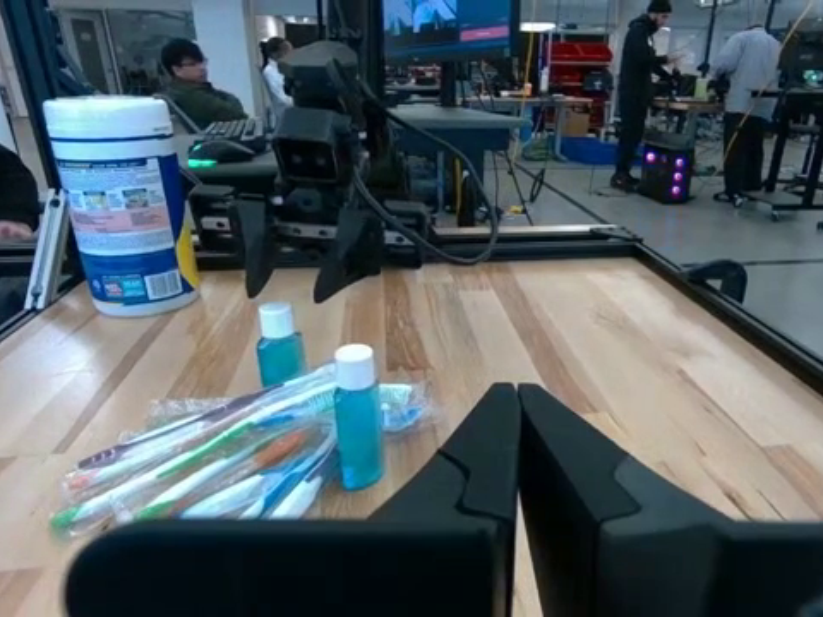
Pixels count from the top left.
Per the wrist feed, pointing the jaws at the small teal bottle at (357, 410) needs a move down.
Relative to the end effector, the small teal bottle at (357, 410) falls on the left.
The TCP must translate sideways to align with the white cap at (354, 359), by 0.075 metres left.
The gripper's remaining advance to be level with the small teal bottle at (357, 410) is 0.196 metres.
Only counting the approach direction, the white cap at (354, 359) is forward of the fingertip plane by 0.199 metres.
